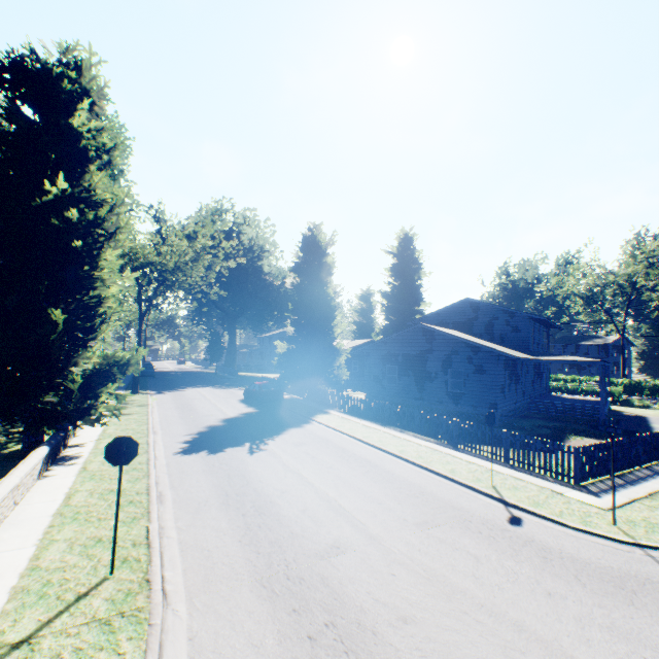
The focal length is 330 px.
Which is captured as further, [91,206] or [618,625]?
[91,206]

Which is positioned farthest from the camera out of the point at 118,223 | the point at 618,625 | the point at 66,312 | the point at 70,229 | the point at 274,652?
the point at 118,223

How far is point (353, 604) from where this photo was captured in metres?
5.33

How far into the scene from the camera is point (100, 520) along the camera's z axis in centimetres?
744

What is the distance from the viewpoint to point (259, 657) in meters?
4.33

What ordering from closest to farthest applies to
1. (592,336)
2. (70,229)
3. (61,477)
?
(61,477) → (70,229) → (592,336)

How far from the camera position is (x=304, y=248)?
29.1 meters

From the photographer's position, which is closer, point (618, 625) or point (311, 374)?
point (618, 625)

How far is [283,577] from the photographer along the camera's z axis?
595 cm

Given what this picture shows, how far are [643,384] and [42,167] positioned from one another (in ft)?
215

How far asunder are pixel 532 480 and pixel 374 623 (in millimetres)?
8762

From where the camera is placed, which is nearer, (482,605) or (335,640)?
(335,640)

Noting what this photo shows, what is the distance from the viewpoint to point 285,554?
6617 mm

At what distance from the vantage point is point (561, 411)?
1013 inches

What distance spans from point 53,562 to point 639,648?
9.49m

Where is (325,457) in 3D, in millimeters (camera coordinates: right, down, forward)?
(-142, 5064, 13016)

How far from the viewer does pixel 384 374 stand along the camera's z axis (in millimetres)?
26234

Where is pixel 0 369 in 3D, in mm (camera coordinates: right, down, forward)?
(-10179, 1227, 10195)

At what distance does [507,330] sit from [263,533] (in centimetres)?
2881

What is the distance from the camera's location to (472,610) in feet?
17.4

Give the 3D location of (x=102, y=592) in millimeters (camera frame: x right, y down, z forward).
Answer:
(-3620, 4195, 5254)

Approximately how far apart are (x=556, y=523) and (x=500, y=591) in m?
3.76

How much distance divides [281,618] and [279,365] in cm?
2369
